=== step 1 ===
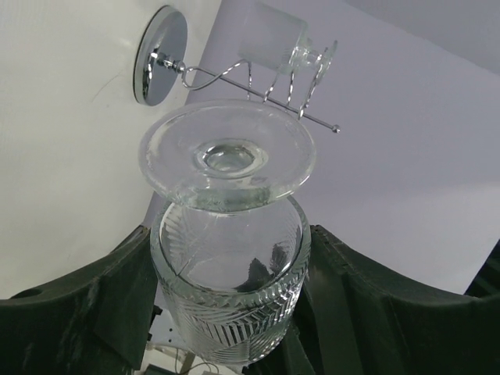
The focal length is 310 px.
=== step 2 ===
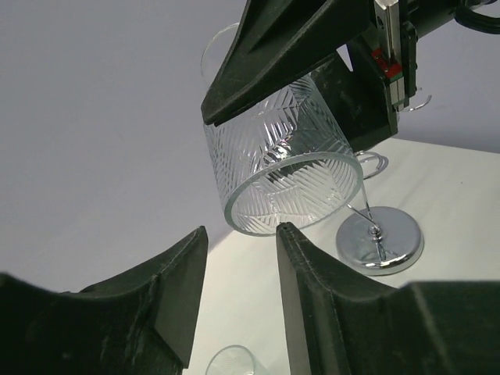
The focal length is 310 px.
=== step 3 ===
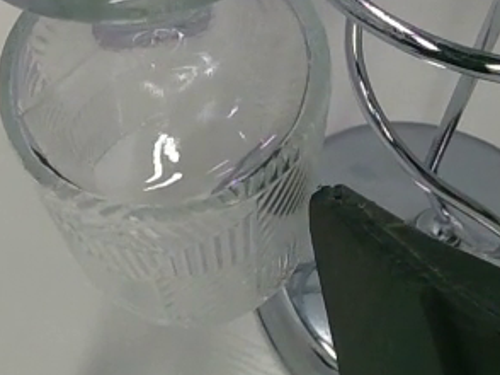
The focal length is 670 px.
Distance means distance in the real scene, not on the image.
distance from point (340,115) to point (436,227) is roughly 3.7 in
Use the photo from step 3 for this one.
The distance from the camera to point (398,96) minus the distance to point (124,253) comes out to 9.2 in.
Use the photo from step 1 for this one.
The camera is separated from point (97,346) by 3.3 in.
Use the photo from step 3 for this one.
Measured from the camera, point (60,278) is 12.1 in away.
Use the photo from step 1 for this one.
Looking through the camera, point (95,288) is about 3.2 in away.
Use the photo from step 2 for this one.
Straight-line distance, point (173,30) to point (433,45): 19.6 in.
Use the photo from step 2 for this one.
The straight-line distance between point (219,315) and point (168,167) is 12.1 in.
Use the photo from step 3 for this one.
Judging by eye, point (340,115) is 14.3 in from the camera.
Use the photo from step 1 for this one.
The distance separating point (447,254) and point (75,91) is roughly 39.8 in.
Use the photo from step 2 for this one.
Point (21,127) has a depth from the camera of 18.3 in.
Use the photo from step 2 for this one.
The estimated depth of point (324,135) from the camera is 5.2 in.
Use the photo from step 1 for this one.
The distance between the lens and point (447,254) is 35.6 in.
